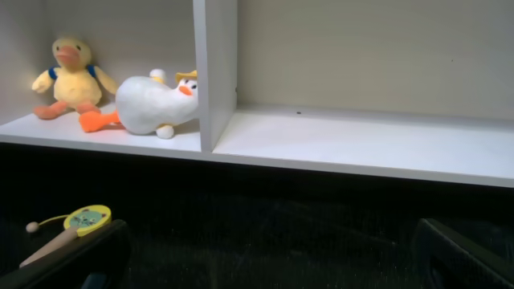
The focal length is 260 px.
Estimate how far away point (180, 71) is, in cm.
44.9
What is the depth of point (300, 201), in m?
0.379
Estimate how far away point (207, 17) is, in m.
0.260
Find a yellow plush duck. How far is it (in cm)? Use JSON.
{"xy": [77, 92], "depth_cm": 40.8}
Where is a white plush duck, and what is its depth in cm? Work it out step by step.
Position in the image: (156, 107)
Edge pixels: (137, 133), (140, 76)
Span in pixels = sqrt((140 - 137)^2 + (133 - 76)^2) = 57 px
Actual span: about 7.4 cm
Depth = focal length * actual span / span in pixels = 260 * 7.4 / 57 = 33.8 cm
